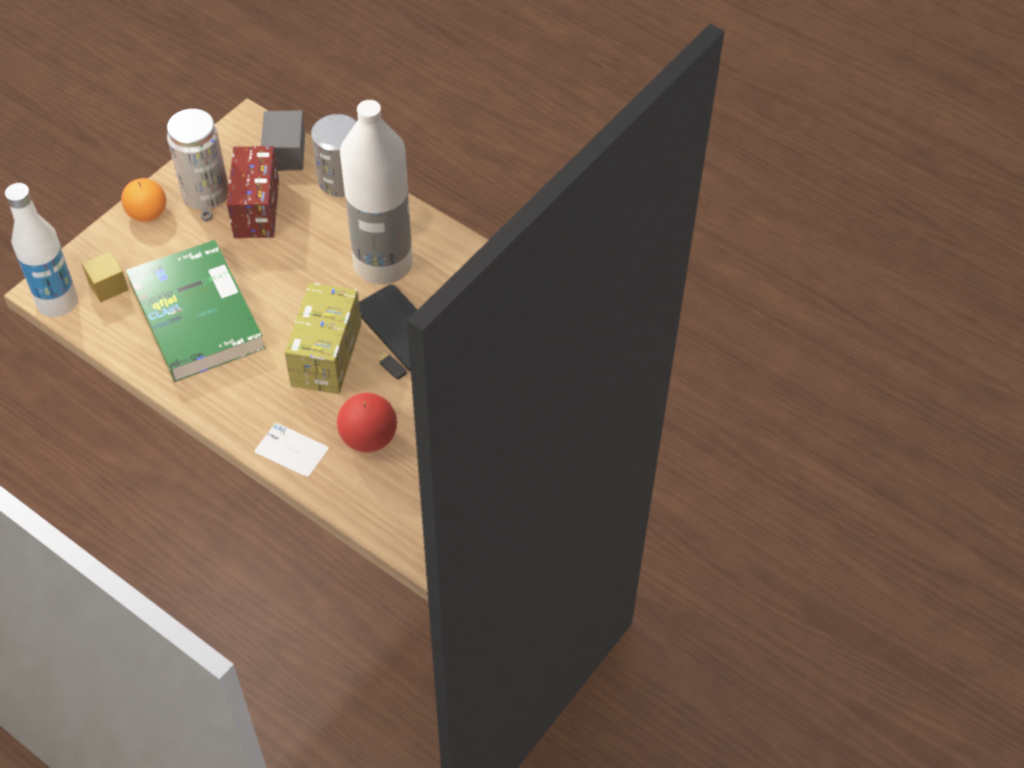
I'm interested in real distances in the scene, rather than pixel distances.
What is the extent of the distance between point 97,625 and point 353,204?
71.6cm

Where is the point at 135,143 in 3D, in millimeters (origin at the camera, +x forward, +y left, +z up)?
(3631, 888, 567)

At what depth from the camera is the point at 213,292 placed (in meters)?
2.201

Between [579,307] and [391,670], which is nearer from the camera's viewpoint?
[579,307]

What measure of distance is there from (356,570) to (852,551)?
0.966 m

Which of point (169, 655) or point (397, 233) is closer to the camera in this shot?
point (169, 655)

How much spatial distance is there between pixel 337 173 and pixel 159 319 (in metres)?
0.351

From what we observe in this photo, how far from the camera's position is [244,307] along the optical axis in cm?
218.6

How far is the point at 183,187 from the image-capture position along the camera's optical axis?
229.9 cm

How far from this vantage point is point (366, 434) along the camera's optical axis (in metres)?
2.027

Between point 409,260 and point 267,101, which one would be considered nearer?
point 409,260

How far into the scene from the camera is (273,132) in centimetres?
236.1

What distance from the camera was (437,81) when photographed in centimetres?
376.2

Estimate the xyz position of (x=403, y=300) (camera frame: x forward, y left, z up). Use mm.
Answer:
(2225, 157, 121)

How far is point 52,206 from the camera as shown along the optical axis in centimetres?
351.3

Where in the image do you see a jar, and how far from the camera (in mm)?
[198,159], 2240 mm

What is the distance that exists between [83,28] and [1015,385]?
2.397 metres

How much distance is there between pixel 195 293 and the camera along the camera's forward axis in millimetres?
2200
